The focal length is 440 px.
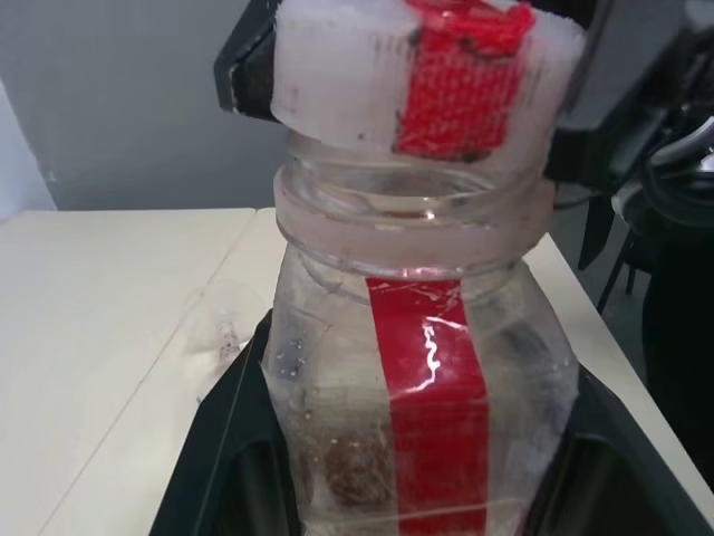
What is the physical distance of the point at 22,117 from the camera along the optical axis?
26.41 inches

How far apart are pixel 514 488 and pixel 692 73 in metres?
0.067

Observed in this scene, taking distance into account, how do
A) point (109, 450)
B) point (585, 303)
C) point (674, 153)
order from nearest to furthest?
point (674, 153), point (109, 450), point (585, 303)

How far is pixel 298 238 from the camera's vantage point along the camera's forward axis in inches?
2.40

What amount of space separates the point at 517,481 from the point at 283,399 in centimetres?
3.5

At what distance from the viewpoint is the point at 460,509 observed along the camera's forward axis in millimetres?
61

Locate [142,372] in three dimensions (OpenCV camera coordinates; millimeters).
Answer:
(-176, 82, 357)

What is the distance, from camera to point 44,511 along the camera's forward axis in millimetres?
263

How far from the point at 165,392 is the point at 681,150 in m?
0.362

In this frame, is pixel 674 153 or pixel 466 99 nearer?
pixel 466 99

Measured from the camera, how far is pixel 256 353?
7.1 cm

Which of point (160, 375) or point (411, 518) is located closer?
point (411, 518)

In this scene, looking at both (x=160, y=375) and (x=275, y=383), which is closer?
(x=275, y=383)

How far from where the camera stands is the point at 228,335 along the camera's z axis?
35.5 cm

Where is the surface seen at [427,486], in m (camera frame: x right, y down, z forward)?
(0.010, 0.029, 0.060)

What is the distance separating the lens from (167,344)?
384 millimetres

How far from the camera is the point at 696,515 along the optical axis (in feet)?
0.174

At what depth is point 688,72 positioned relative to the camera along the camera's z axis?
6.3 cm

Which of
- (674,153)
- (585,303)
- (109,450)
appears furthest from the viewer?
(585,303)

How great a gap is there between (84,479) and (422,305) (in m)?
0.314

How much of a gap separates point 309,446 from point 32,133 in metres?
0.842

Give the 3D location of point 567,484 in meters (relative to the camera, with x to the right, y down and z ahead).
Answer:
(0.030, 0.030, 0.061)

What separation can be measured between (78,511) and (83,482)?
2.0cm
